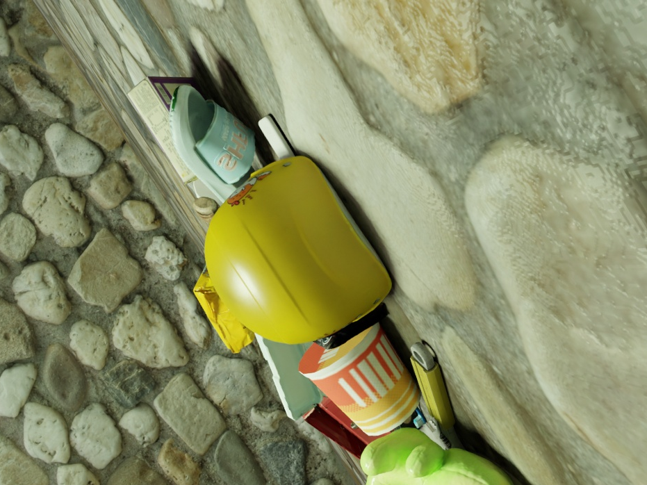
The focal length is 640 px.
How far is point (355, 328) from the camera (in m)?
0.804
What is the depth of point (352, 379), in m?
0.777
